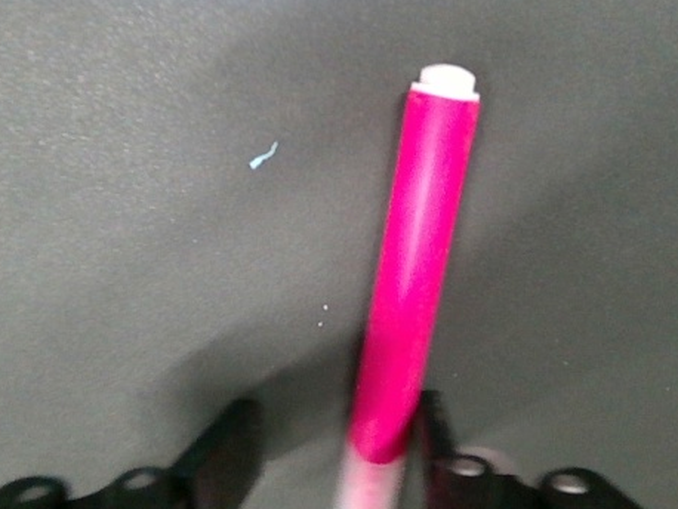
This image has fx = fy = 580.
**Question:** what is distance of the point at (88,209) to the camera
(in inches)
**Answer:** It's 5.5 in away.

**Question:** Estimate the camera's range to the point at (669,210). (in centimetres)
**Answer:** The camera is 14.3 cm from the point at (669,210).

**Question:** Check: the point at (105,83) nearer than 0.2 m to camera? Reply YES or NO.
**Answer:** YES

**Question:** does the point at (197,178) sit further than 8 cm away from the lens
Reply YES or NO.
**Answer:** YES

